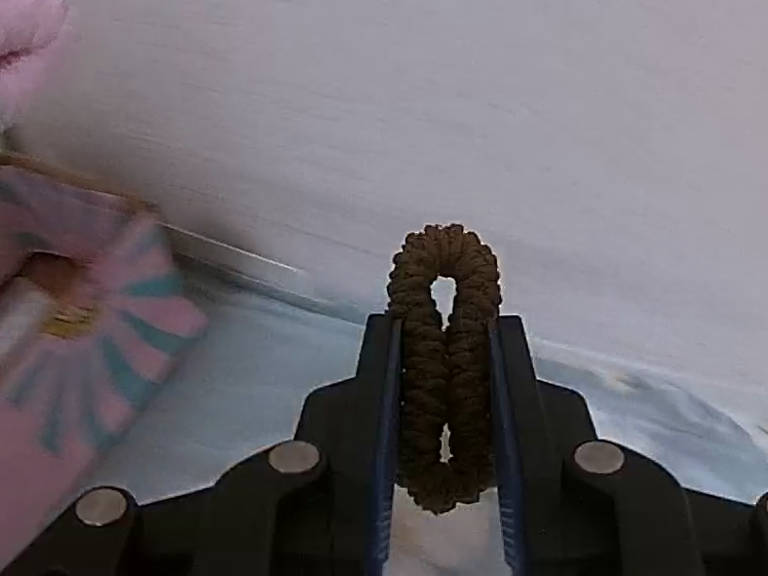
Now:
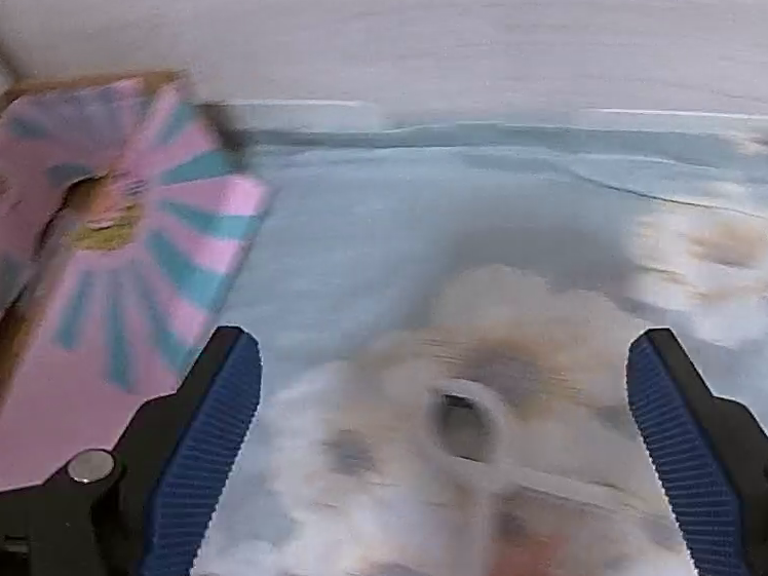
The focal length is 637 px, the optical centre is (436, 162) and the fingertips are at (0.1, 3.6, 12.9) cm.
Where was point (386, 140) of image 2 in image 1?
[312, 305]
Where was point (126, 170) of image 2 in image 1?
[95, 277]
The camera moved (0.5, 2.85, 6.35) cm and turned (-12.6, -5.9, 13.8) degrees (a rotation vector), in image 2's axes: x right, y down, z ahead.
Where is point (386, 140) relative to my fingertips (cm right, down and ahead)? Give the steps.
In image 1: (312, 305)
Lens distortion: too large to triangulate
Depth ≈ 37.3 cm
Right of the camera = (x - centre x) * depth / focal length = (386 - 436) * 37.3 / 637 = -2.9 cm
Down from the camera = (y - centre y) * depth / focal length = (140 - 162) * 37.3 / 637 = -1.3 cm
Offset = (right, down, depth) - fingertips = (-2.9, -1.3, 37.3) - (0.1, 3.6, 12.9) = (-3.0, -4.9, 24.4) cm
Between the fingers? no
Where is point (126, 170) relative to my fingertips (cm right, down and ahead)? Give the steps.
In image 1: (95, 277)
Lens distortion: too large to triangulate
Depth ≈ 28.3 cm
Right of the camera ≈ -15.1 cm
Down from the camera ≈ 0.4 cm
Offset = (right, down, depth) - fingertips = (-15.1, 0.4, 28.3) - (0.1, 3.6, 12.9) = (-15.2, -3.2, 15.4) cm
Between the fingers? no
